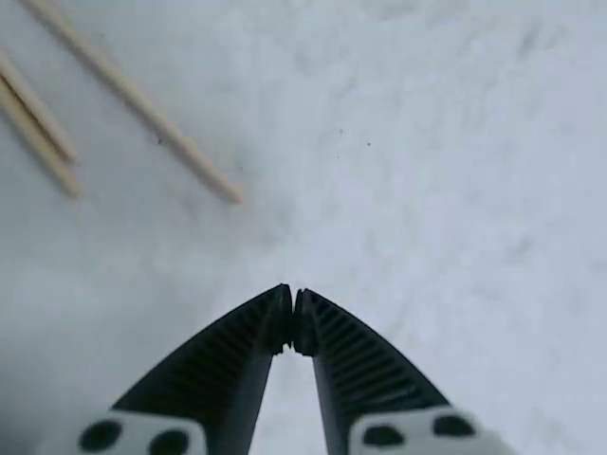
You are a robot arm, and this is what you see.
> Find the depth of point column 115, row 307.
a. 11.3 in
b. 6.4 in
b.
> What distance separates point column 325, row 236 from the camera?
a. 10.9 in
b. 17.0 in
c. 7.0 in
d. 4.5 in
c.
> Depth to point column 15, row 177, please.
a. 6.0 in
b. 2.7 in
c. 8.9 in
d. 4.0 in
a.
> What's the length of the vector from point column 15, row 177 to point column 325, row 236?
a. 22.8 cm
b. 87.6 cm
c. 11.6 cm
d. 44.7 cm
c.
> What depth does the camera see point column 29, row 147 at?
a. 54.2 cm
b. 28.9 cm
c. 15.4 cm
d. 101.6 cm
c.
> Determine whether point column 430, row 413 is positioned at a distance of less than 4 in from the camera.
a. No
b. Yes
b.
